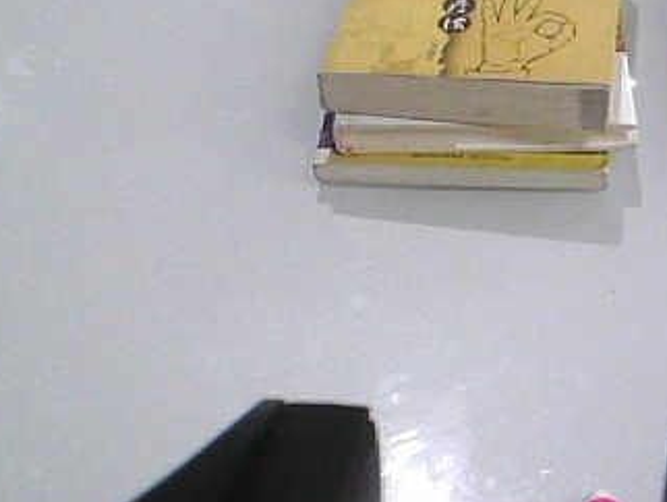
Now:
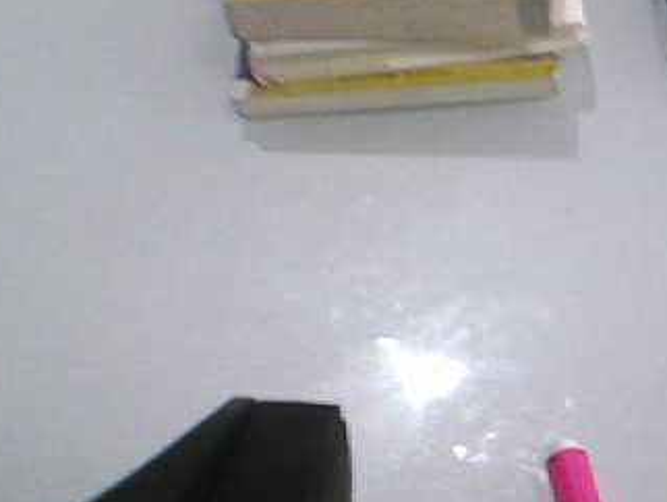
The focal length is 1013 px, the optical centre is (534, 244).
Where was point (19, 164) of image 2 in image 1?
[108, 205]
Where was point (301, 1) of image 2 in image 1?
[387, 81]
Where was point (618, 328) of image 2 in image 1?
[652, 401]
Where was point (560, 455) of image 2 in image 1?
out of view
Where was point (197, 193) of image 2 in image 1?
[270, 246]
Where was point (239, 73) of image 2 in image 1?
[322, 141]
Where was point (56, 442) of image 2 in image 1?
[122, 456]
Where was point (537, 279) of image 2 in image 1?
[579, 349]
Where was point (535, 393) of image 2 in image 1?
[572, 452]
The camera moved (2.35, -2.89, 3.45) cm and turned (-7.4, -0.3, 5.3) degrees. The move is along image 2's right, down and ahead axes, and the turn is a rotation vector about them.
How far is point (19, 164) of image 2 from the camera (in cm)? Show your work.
In image 1: (108, 205)
Lens distortion: small
Without the rotation = (108, 205) rotated by (7.4, 0.3, -5.3) degrees = (102, 113)
Shift in x = 102 - 19 = 83 px
Pixels from centre = 102 - 534 = -432 px
Depth = (focal length × move right - pixels from centre × move ahead) / shift = (1013 × 2.35 - (-432) × 3.45) / 83 = (2380.55 - (-1490.4)) / 83 = 3870.95 / 83 = 46.6 cm
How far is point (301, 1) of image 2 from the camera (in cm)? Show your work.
In image 1: (387, 81)
Lens distortion: small
Without the rotation = (387, 81) rotated by (7.4, 0.3, -5.3) degrees = (367, -42)
Shift in x = 367 - 301 = 66 px
Pixels from centre = 367 - 534 = -167 px
Depth = (focal length × move right - pixels from centre × move ahead) / shift = (1013 × 2.35 - (-167) × 3.45) / 66 = (2380.55 - (-576.15)) / 66 = 2956.7 / 66 = 44.8 cm
